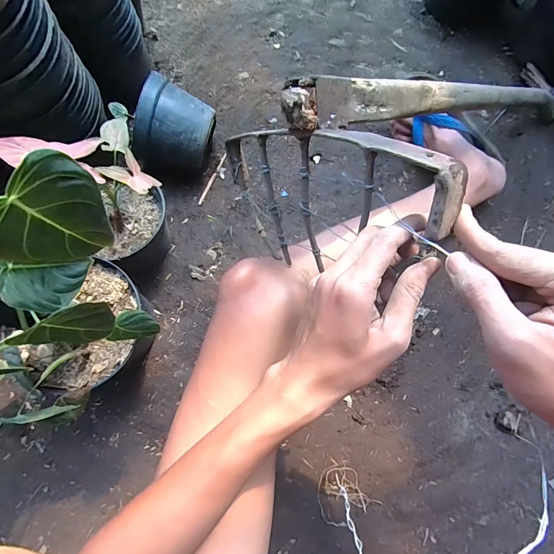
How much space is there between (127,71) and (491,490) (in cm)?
90.9

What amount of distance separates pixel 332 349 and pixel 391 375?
1.223ft

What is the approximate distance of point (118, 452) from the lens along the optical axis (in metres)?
0.505

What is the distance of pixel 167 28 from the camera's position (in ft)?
2.414

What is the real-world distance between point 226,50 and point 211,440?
2.505 feet

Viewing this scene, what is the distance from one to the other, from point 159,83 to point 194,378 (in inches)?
18.45

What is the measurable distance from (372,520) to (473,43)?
95.8 cm

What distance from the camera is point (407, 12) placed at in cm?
76.9

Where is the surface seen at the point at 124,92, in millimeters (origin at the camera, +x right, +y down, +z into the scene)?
(-268, -324, 594)

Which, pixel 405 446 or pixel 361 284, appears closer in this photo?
pixel 361 284

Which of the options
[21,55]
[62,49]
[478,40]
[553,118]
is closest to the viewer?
[21,55]

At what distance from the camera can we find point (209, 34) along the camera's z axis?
2.400 ft

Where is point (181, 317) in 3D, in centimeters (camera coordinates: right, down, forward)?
(-15.7, 6.7, 55.8)

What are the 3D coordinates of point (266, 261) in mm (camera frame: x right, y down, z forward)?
(-12, -18, 393)

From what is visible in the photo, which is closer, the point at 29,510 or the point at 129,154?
the point at 129,154

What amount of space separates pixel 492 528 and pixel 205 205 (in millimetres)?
689

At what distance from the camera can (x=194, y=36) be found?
0.730 meters

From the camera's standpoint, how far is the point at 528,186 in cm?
65.0

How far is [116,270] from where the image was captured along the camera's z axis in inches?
18.13

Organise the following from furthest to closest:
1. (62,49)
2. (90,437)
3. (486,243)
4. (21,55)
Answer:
1. (90,437)
2. (62,49)
3. (21,55)
4. (486,243)

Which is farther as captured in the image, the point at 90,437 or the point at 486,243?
the point at 90,437

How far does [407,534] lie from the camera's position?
49.5 cm

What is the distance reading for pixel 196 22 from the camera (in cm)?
73.9
